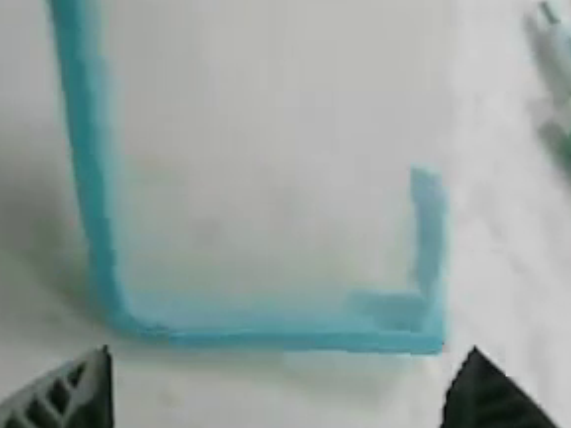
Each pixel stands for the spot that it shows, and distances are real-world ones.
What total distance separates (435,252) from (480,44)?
0.085m

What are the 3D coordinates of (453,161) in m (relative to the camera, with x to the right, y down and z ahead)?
(0.060, -0.020, 0.345)

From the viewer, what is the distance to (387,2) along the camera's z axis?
13.82 inches

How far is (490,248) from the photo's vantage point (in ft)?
1.121

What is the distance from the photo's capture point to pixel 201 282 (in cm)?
31.0

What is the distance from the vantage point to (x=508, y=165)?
1.155 ft

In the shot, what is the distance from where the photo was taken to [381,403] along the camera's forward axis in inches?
12.30

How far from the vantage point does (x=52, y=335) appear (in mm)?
291

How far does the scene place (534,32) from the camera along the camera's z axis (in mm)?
368

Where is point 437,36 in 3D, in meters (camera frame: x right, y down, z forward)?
(0.057, -0.067, 0.354)

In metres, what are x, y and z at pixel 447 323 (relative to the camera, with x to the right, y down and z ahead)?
(0.055, 0.038, 0.328)

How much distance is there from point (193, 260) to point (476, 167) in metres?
0.112

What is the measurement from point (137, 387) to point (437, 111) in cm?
15.1

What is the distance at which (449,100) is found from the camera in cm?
35.0

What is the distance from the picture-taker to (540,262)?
1.135ft
